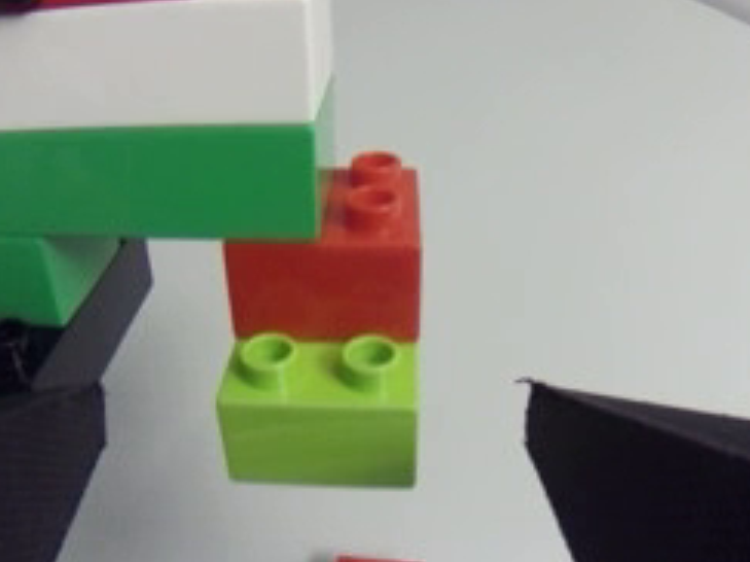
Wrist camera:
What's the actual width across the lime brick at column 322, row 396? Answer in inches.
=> about 1.2in
